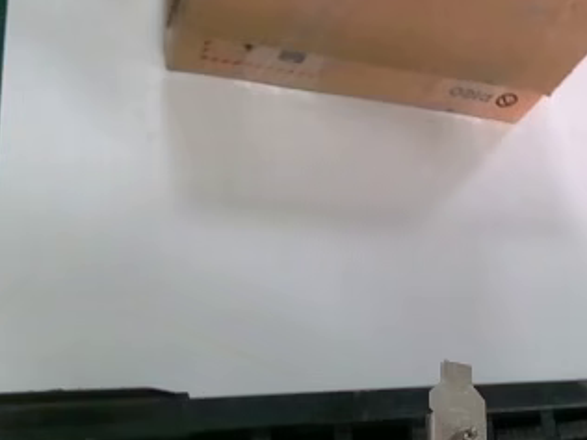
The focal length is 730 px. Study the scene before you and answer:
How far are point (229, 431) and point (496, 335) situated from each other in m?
0.30

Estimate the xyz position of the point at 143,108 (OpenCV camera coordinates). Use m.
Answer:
(-0.103, -0.078, 0.539)

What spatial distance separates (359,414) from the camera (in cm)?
31.6

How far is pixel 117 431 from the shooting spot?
0.28 metres

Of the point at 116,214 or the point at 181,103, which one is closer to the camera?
the point at 116,214

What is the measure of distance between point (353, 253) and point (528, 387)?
197 millimetres

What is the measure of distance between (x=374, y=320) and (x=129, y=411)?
25.7 centimetres

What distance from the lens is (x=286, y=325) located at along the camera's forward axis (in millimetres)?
495

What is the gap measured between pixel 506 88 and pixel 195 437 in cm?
41.2

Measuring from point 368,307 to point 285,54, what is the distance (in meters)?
0.19

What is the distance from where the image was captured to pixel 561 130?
2.138ft

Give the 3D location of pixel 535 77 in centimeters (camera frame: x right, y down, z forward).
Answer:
(19.7, -11.7, 57.5)

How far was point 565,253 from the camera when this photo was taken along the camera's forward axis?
58.6 centimetres

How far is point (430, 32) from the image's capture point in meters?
0.52

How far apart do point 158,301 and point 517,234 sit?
0.29m

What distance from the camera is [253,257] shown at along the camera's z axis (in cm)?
51.0

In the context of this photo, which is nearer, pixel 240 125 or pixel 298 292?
pixel 298 292

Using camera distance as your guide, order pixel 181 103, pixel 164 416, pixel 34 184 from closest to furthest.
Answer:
pixel 164 416
pixel 34 184
pixel 181 103

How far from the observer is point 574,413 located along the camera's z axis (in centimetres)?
37.2

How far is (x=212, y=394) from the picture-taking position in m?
0.46

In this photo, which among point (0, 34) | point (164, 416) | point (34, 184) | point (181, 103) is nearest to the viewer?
point (164, 416)

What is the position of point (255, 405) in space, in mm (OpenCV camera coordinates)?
(-15, 76, 302)

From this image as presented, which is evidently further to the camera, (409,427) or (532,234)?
(532,234)
